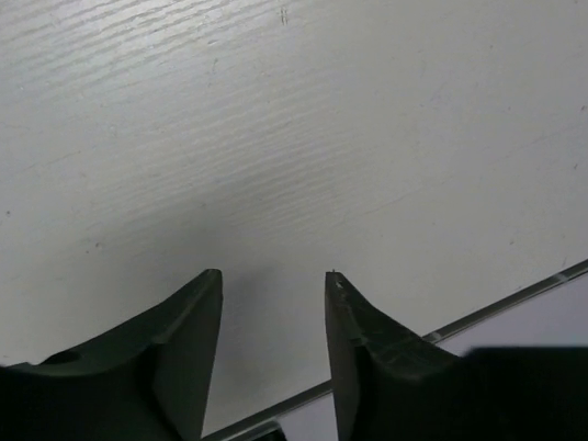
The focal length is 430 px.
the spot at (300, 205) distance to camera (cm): 23
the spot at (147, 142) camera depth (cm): 20
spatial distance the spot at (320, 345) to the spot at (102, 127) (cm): 17
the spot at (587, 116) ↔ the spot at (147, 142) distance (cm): 25
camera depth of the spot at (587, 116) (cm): 26
